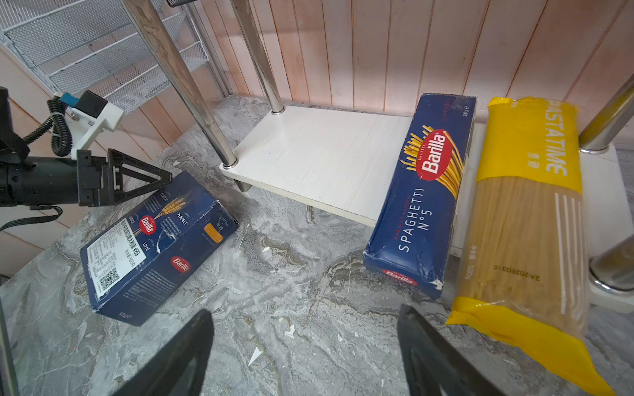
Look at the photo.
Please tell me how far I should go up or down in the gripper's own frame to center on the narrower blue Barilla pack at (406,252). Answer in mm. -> down 43mm
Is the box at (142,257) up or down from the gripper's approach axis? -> down
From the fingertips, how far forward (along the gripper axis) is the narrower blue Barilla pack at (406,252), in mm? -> 94mm
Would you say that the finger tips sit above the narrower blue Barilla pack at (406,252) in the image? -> no
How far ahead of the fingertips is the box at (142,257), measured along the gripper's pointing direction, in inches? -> 6.9in
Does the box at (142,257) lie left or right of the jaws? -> left
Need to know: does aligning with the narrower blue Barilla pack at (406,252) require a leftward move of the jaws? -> no
